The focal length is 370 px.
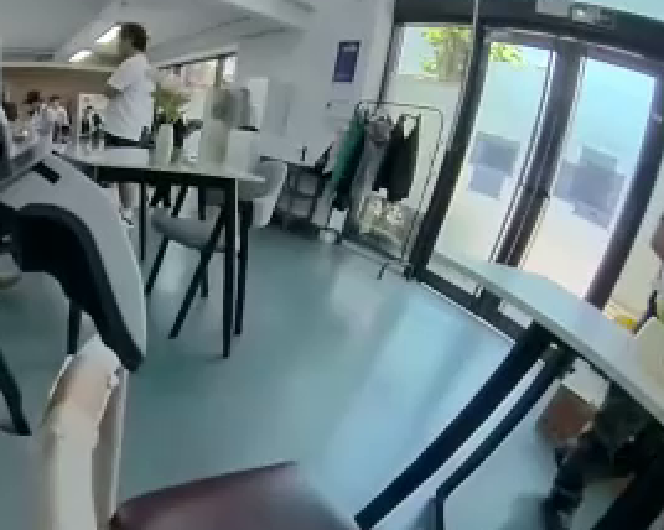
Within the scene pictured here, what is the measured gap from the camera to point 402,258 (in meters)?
4.27

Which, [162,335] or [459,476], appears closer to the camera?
[459,476]

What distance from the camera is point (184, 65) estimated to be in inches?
222.89

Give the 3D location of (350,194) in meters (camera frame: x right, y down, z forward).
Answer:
(0.199, -0.707, 4.142)

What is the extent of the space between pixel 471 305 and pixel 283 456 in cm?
312.8

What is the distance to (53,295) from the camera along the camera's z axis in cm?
147.3

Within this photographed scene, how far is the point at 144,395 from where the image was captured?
1101 mm

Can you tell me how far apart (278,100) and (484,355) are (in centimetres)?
357.6

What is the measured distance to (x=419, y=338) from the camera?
268.5 centimetres

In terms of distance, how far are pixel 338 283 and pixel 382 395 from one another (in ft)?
4.86

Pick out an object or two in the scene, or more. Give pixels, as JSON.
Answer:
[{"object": "table", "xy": [595, 338]}]

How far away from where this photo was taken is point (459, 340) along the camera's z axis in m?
2.99

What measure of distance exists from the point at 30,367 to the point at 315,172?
3816 mm

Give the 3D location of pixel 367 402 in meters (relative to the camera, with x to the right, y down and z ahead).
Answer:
(0.183, 0.578, 1.661)

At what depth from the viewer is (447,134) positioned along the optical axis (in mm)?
3938

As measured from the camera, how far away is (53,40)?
4331 millimetres

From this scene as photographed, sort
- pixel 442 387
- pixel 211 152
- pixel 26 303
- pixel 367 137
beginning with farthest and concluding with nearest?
1. pixel 211 152
2. pixel 367 137
3. pixel 442 387
4. pixel 26 303

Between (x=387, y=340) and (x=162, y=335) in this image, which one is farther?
(x=387, y=340)
